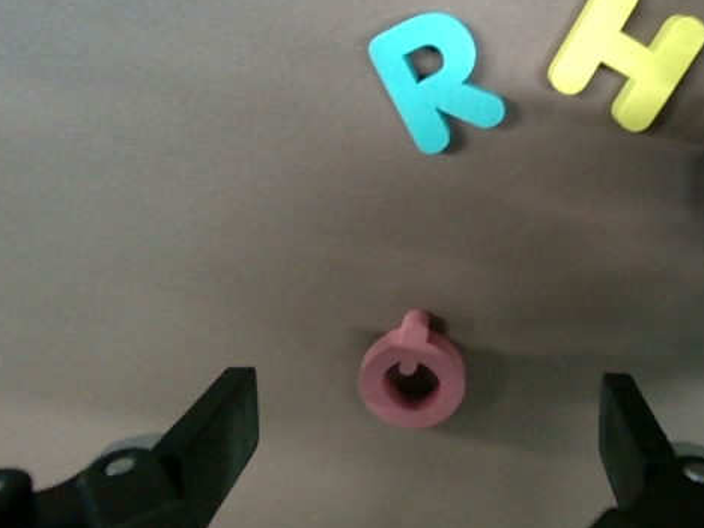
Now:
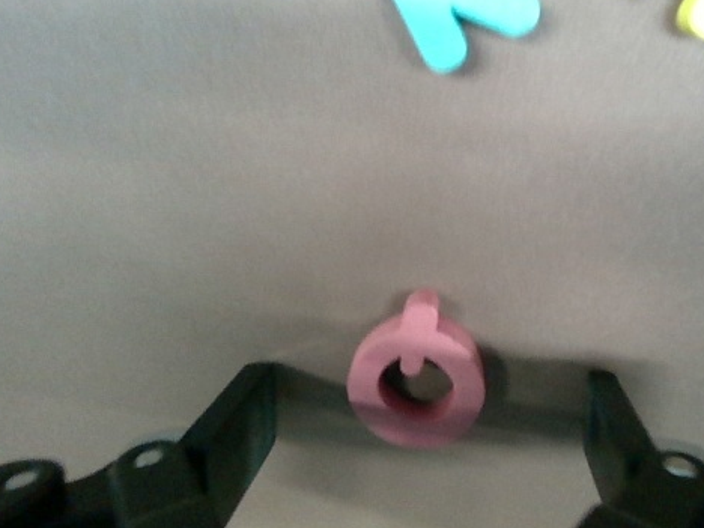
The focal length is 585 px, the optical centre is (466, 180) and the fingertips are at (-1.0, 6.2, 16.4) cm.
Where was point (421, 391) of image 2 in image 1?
[416, 386]
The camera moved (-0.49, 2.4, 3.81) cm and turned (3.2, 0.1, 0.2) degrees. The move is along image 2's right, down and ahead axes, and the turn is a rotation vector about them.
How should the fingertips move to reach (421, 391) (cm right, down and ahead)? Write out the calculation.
Match in image 1: (416, 386)
Lens distortion: small
With the camera's turn undone = (416, 386) rotated by (-3.2, -0.1, -0.2) degrees = (415, 424)
Disparity in y = 424 - 391 = 33 px
Pixels from centre = 424 - 180 = 244 px
Depth = (focal length * move down - pixels from centre * move ahead) / disparity = (585 * 2.4 - 244 * 3.81) / 33 = (1404 - 929.64) / 33 = 474.36 / 33 = 14.4 cm
Right of the camera = (x - centre x) * depth / focal length = (421 - 466) * 14.4 / 585 = -1.1 cm
Down from the camera = (y - centre y) * depth / focal length = (391 - 180) * 14.4 / 585 = 5.2 cm
Offset = (right, down, depth) - fingertips = (-1.1, 5.2, 14.4) - (-1.0, 6.2, 16.4) = (-0.1, -1.0, -2.0) cm
Is that point where the fingertips would close? maybe
